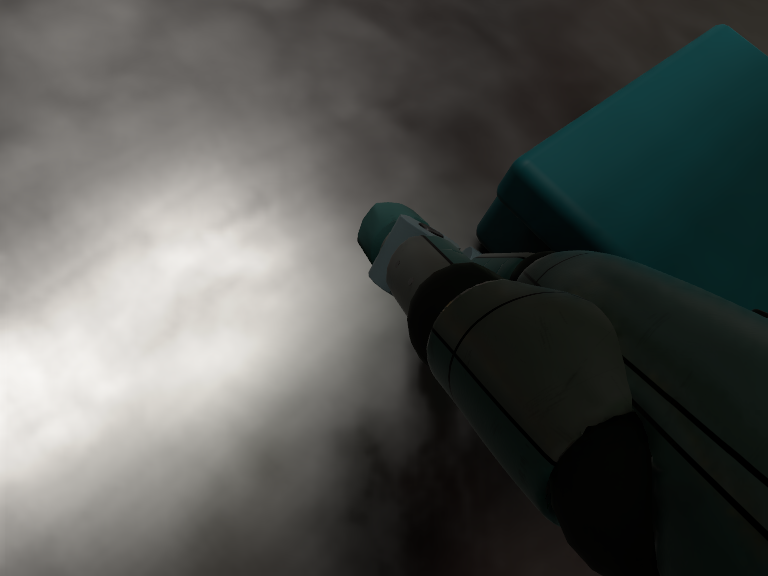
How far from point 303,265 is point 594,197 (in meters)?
0.132

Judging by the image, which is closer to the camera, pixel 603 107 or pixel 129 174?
pixel 603 107

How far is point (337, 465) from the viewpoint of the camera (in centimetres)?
23.3

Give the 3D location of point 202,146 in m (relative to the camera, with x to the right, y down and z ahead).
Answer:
(-0.092, -0.072, 0.295)

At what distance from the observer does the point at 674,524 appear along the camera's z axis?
0.228 feet

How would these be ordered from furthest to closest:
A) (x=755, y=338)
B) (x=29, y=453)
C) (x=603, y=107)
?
(x=603, y=107) → (x=29, y=453) → (x=755, y=338)

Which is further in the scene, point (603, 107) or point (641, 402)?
point (603, 107)

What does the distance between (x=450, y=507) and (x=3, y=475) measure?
16.5 centimetres

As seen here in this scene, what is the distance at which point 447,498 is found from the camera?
238 millimetres

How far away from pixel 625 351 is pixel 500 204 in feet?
0.646

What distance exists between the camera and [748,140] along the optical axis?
0.885 ft

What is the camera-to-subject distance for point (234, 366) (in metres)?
0.243

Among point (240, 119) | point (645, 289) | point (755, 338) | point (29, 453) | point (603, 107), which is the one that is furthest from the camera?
point (240, 119)

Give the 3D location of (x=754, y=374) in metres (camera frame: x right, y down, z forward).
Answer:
(0.046, 0.011, 0.072)

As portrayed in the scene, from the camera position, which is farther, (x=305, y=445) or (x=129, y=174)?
(x=129, y=174)

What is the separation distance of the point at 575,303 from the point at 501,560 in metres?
0.165

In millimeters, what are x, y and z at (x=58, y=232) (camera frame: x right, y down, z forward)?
(-141, -24, 252)

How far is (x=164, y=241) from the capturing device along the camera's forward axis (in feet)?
0.863

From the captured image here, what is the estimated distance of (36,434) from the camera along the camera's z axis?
211 mm

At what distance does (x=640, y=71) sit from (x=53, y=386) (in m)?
0.429

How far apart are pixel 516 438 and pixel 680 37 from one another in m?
0.493

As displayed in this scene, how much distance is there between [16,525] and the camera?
0.196 m

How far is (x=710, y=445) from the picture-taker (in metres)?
0.069
